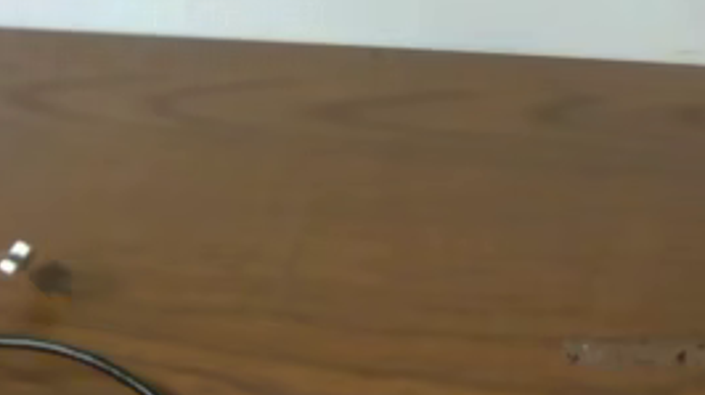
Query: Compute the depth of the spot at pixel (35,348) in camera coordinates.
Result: It's about 14.4 in away.
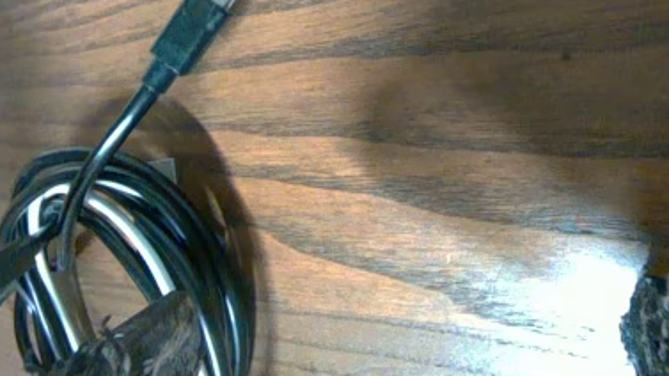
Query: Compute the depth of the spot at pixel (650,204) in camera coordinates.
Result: It's about 3.5 in away.
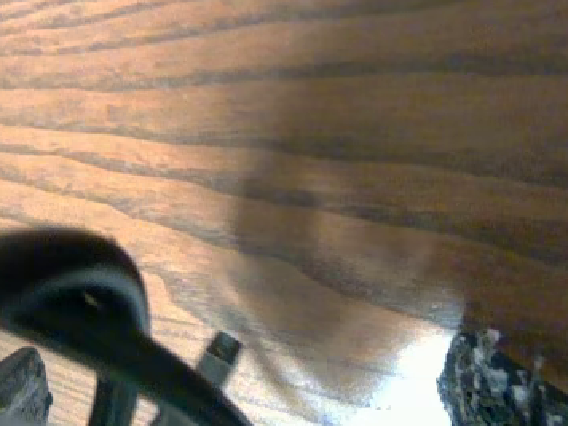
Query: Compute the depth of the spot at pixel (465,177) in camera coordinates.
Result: It's about 3.9 in away.
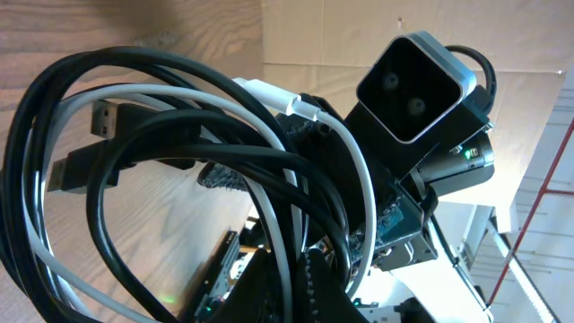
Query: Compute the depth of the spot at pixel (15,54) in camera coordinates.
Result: It's about 8.3 in away.
